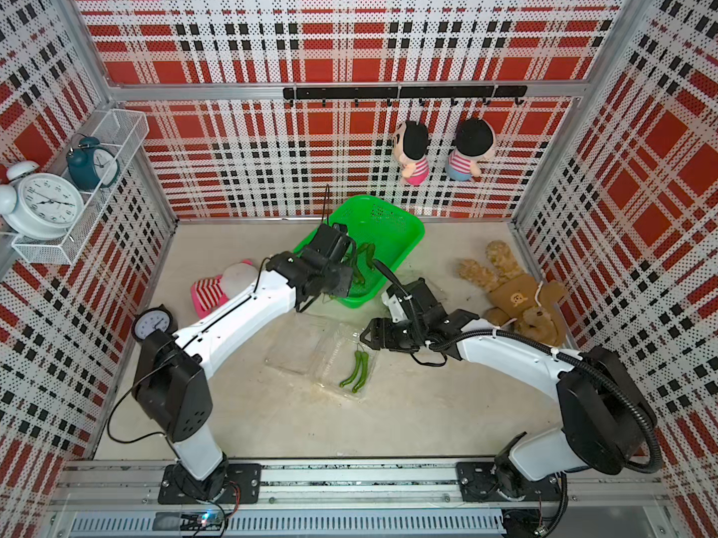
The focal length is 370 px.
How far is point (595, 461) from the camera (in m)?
0.46
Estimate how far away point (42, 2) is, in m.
0.73
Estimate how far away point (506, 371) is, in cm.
55.2
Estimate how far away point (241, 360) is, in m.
0.92
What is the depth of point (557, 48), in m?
0.86
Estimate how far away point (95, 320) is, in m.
0.89
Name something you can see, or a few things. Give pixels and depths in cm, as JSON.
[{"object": "black hook rail", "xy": [389, 94], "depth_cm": 90.4}, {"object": "small circuit board with wires", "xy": [192, 521], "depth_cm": 73.1}, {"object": "teal alarm clock", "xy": [90, 165], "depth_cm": 72.3}, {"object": "brown teddy bear plush", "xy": [525, 304], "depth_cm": 93.3}]
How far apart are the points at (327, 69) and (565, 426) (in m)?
0.85
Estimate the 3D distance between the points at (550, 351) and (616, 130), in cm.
67.4
